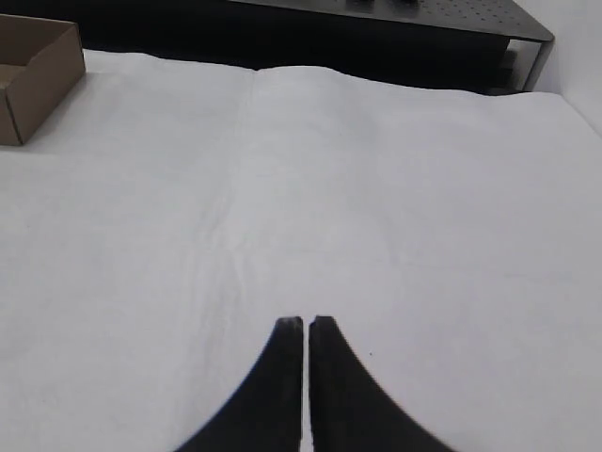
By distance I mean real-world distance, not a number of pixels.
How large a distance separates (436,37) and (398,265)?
0.405 metres

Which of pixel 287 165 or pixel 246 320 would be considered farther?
pixel 287 165

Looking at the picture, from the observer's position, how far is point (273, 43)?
0.598 metres

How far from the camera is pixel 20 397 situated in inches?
8.48

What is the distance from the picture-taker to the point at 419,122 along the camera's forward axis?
1.519 feet

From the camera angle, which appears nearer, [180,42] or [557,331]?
[557,331]

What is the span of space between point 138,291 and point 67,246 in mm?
57

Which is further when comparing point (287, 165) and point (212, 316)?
point (287, 165)

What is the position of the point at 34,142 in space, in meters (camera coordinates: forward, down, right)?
(0.348, -0.047, -0.203)

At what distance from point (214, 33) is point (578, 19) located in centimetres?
45.5

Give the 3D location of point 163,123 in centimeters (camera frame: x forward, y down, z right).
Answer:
(38.6, -6.9, -11.9)

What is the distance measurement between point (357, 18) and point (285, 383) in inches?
22.37

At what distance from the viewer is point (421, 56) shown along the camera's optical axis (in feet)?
2.009

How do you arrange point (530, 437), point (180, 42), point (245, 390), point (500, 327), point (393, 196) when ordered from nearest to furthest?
point (245, 390) < point (530, 437) < point (500, 327) < point (393, 196) < point (180, 42)

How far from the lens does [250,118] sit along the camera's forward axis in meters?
0.433

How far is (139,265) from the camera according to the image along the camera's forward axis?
278mm

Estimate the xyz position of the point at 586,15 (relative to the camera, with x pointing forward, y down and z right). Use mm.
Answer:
(563, -232, 342)

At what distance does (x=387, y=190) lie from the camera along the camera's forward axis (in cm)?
36.0

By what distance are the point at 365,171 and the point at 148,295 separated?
0.199 meters

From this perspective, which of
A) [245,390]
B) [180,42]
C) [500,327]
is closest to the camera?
[245,390]

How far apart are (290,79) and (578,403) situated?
38.3 centimetres

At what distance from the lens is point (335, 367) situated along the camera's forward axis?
8.9cm

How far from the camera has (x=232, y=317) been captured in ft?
0.848
